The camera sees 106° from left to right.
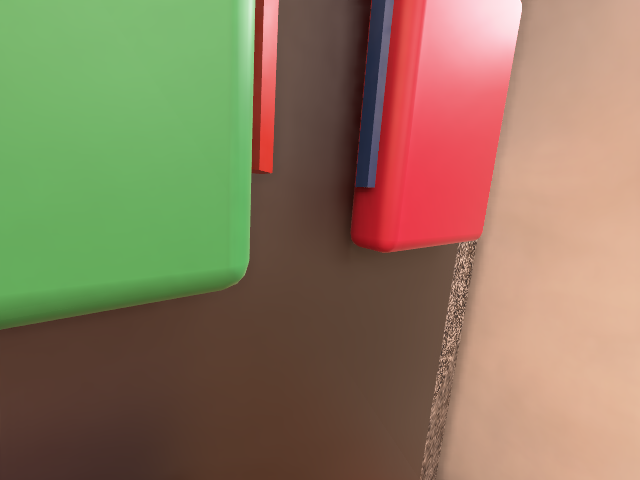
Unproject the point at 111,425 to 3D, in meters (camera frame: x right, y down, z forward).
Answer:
(-0.110, 0.098, 0.128)

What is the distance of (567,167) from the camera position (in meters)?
0.696

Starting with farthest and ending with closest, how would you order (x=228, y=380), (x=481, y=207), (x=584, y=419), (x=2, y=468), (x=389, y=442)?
(x=584, y=419) → (x=389, y=442) → (x=481, y=207) → (x=228, y=380) → (x=2, y=468)

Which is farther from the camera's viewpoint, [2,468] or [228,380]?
[228,380]

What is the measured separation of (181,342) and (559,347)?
40.54 inches

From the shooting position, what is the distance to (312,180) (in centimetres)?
18.5

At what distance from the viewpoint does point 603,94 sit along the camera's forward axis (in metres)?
0.639

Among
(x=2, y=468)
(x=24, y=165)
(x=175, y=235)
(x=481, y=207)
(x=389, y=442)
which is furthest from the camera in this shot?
(x=389, y=442)

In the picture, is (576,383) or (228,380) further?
(576,383)

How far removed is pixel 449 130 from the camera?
8.00 inches

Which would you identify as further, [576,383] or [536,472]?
[536,472]

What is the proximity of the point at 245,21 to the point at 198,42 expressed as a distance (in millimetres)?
19

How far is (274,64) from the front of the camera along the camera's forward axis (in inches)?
4.69

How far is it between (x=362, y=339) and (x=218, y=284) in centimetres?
21.6

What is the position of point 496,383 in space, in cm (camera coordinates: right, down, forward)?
(62.8, 51.0, 85.7)

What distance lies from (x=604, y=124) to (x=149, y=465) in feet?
3.557

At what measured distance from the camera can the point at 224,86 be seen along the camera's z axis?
0.074m

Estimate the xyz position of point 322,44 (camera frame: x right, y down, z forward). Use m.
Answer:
(0.002, -0.138, 0.171)

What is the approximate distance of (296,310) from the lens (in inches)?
7.72

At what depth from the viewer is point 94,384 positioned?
0.120 m

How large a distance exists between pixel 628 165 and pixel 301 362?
0.945 meters

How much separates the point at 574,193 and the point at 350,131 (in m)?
0.855

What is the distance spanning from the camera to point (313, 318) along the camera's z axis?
0.210 meters
